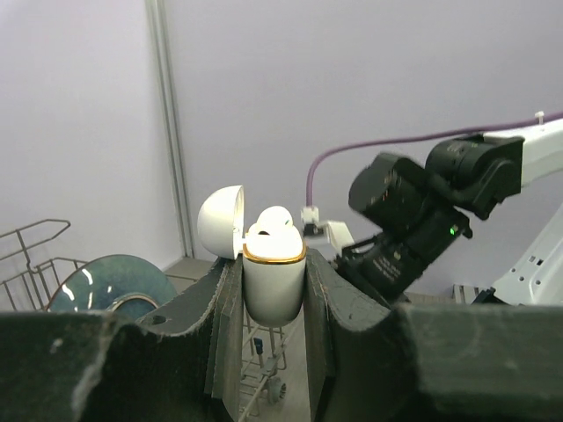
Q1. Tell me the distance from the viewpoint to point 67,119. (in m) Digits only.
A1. 0.671

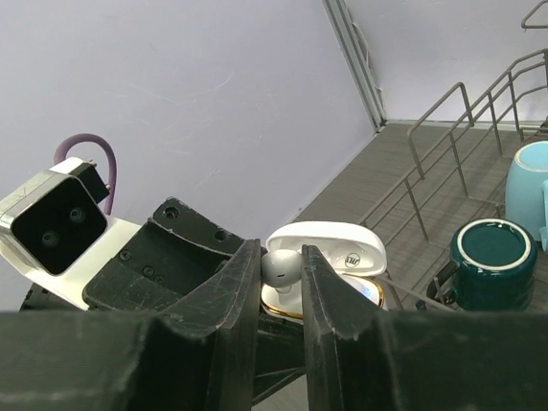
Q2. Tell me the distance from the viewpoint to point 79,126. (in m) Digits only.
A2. 0.602

